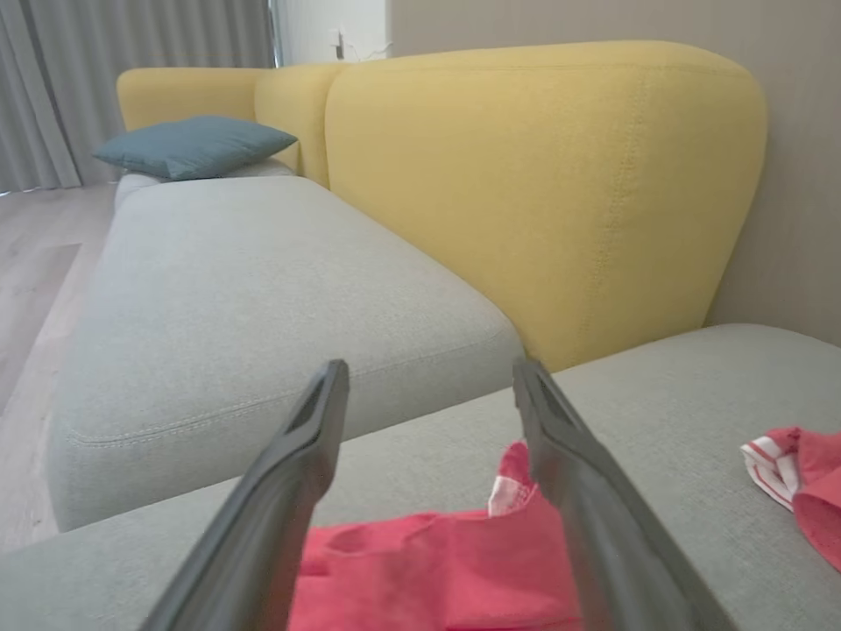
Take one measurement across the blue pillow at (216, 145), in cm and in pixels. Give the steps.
Physical span ≈ 65.1 cm
Edges: (95, 156), (297, 139)
Apparent span = √((297 − 95)² + (156 − 139)²) = 203 px
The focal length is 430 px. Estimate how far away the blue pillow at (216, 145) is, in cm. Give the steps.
Depth = focal length × physical span / apparent span = 430 × 65.1 / 203 = 137.9 cm
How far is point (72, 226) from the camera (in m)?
1.97
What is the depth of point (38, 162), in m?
2.56
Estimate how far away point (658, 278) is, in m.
0.56
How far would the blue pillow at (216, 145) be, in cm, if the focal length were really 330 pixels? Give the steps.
Depth = focal length × physical span / apparent span = 330 × 65.1 / 203 = 105.8 cm
